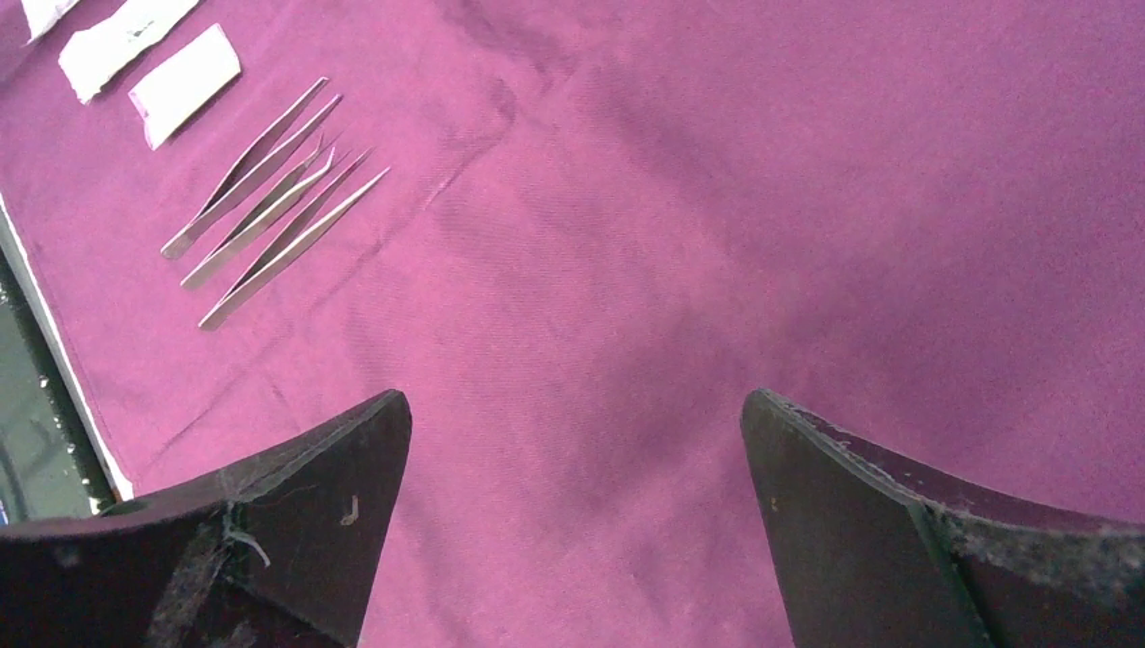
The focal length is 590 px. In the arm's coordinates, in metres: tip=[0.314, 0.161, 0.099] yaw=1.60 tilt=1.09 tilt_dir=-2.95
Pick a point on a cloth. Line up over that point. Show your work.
Cloth: at (725, 196)
Where the gripper would land: (644, 418)
Error right in the image ≈ 0.037 m
Error up in the image ≈ 0.090 m
Image right, in the arm's axes = (cos(yaw), sin(yaw)) = (cos(1.60), sin(1.60)) = (-0.029, 1.000)
Image up, in the arm's axes = (-sin(yaw), cos(yaw)) = (-1.000, -0.029)
Move = error right · image right + error up · image up = 0.037 · (-0.029, 1.000) + 0.090 · (-1.000, -0.029) = (-0.091, 0.034) m
Goal = tip + move = (0.314, 0.161) + (-0.091, 0.034) = (0.223, 0.195) m
Distance to move = √((-0.091)² + 0.034²) = 0.097 m
Lined up to begin with (within 0.02 m)? 0.097 ≥ 0.02, so no
